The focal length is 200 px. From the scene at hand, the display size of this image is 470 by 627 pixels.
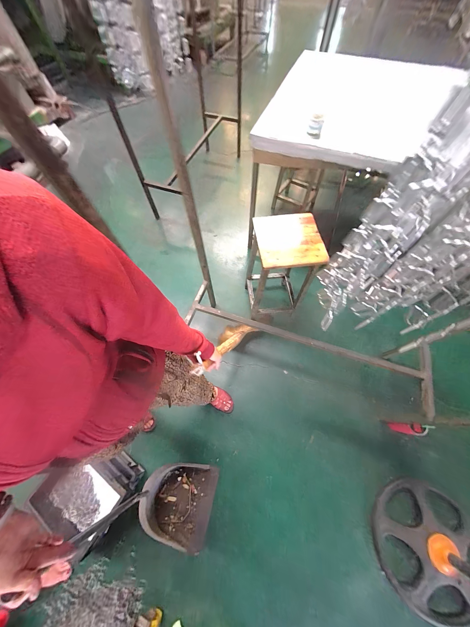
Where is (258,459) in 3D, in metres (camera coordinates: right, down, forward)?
(0.128, 0.792, 1.111)

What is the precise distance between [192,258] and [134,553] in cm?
177.7

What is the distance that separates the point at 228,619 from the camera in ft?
2.80

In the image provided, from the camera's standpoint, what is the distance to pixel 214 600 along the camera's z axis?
88.8cm

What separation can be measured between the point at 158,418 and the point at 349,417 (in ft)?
3.64

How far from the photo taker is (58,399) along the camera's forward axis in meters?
0.20

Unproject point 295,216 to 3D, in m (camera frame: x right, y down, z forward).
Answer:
(0.305, -0.486, 1.029)

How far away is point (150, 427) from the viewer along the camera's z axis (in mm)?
1159

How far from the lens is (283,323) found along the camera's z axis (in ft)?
4.81

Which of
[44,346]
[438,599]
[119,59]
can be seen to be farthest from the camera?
[119,59]

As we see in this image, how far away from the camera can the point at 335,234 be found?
159.8cm

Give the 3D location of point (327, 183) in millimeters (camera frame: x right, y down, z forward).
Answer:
(918, -1296, 2039)

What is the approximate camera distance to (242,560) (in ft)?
3.03

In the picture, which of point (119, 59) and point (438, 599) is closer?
point (438, 599)

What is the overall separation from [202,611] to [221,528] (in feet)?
0.91

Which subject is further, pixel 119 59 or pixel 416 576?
pixel 119 59

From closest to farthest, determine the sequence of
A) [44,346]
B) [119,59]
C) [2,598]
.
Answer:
[44,346] → [2,598] → [119,59]

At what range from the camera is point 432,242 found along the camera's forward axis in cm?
35.2

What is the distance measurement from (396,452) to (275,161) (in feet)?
5.65

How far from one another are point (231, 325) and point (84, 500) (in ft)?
3.61

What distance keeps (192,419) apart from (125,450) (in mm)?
367

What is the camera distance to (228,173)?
220.4 cm

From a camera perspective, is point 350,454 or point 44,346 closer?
point 44,346
